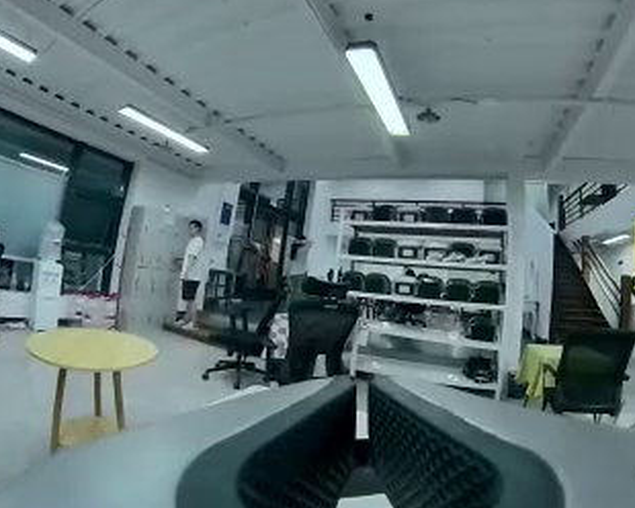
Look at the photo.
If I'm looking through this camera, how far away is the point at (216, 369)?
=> 3.21 meters
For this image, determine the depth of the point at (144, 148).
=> 4.47 meters
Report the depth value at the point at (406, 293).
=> 3.56 meters
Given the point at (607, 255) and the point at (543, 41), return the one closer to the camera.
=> the point at (543, 41)
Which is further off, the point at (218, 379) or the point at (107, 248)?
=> the point at (107, 248)
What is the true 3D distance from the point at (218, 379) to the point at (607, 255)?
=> 7.62 meters
